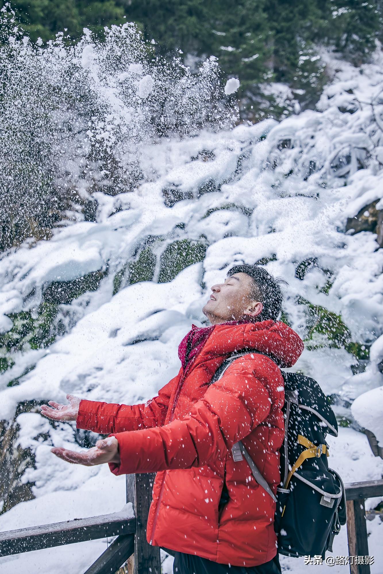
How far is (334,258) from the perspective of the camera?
6438 millimetres

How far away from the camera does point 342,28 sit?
9.88 m

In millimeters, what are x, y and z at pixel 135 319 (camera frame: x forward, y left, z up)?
(5641, 909, -527)

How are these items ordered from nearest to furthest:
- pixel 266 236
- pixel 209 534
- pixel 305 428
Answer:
pixel 209 534 → pixel 305 428 → pixel 266 236

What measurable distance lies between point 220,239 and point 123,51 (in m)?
5.42

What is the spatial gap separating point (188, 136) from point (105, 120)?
212cm

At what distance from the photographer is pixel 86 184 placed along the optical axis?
25.8ft

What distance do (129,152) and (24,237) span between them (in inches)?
136

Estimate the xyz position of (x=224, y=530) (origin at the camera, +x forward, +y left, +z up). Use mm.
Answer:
(1156, -111, -815)

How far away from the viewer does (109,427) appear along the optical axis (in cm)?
164

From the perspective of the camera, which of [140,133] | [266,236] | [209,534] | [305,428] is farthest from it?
[140,133]

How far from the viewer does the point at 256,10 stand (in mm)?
8945

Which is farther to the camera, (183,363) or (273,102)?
(273,102)

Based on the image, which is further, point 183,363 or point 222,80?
point 222,80

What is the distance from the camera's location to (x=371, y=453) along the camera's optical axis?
165 inches

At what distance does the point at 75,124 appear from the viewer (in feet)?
26.9

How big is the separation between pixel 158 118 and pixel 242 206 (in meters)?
3.57

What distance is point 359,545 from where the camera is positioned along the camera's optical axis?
2.31 metres

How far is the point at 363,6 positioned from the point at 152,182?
7827mm

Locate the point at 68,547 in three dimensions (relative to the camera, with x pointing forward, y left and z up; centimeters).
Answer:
(293, 104, -220)

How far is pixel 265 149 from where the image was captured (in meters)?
8.37

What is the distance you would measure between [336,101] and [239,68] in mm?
2629

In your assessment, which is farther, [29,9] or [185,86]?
[185,86]
